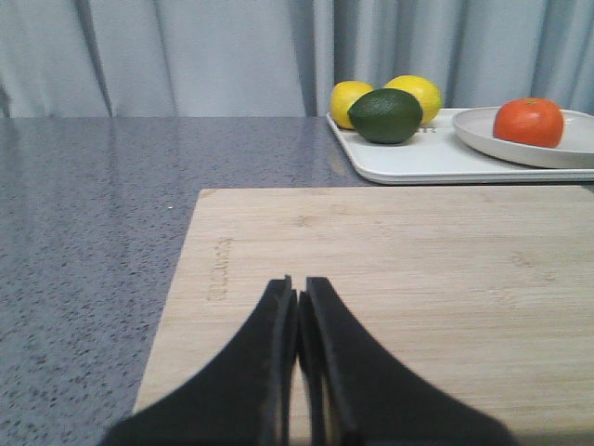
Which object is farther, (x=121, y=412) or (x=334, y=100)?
(x=334, y=100)

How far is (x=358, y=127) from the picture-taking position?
537 millimetres

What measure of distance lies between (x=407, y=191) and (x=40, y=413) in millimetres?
292

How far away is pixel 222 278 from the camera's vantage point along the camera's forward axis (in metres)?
0.259

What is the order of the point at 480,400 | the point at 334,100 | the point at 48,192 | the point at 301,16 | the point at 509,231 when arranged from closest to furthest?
the point at 480,400, the point at 509,231, the point at 48,192, the point at 334,100, the point at 301,16

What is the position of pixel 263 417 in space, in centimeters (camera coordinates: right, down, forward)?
(-0.5, 2.9, 6.2)

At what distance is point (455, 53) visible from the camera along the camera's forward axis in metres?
0.712

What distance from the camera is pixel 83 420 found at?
0.191m

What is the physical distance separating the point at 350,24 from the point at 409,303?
531 millimetres

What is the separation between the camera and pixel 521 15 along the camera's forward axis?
0.662 m

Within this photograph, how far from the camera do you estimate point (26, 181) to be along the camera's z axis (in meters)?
0.432

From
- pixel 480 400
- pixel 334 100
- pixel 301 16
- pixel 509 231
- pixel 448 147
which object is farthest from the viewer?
pixel 301 16

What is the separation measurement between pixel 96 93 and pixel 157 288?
17.84 inches

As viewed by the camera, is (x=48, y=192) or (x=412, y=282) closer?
(x=412, y=282)

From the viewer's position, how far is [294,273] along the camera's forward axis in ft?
0.870

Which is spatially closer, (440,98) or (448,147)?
(448,147)

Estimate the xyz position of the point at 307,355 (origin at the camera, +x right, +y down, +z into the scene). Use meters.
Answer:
(0.002, 0.035, 0.105)

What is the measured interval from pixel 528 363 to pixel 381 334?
0.211 feet

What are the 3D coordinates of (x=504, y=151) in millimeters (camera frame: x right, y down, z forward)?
(216, -53, 478)

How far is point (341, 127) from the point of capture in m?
0.608

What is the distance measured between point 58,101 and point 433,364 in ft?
2.029

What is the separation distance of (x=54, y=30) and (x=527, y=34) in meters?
0.656

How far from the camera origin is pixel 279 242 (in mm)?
298
